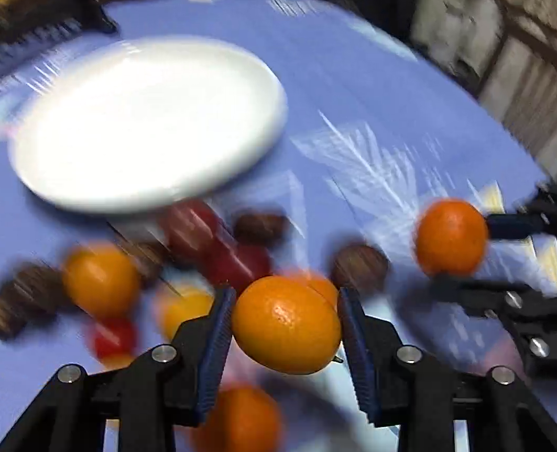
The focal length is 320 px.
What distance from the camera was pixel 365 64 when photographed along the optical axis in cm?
37.8

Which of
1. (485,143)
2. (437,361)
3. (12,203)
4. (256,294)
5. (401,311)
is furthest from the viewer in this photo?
(485,143)

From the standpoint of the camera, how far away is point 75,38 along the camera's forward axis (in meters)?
0.420

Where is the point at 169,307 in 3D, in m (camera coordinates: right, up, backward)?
(-0.054, -0.041, -0.149)

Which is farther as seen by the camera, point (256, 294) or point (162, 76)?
point (162, 76)

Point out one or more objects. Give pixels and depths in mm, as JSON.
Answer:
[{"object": "empty white oval plate", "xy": [149, 120], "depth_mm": 272}, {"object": "small orange", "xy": [288, 326], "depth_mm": 93}]

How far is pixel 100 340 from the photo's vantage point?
141 millimetres

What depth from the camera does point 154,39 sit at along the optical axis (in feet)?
1.320

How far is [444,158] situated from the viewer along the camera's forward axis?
0.931 ft

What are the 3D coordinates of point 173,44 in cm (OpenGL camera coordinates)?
(-12.5, 21.1, -32.0)

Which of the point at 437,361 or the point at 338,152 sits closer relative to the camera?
the point at 437,361

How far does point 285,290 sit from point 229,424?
0.217 ft

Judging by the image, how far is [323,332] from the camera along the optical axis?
0.313 feet

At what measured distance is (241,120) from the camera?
0.280 meters

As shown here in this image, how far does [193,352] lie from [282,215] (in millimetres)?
120

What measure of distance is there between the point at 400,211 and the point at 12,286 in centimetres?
27.5

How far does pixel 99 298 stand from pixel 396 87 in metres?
0.379

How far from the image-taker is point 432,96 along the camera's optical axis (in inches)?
13.77
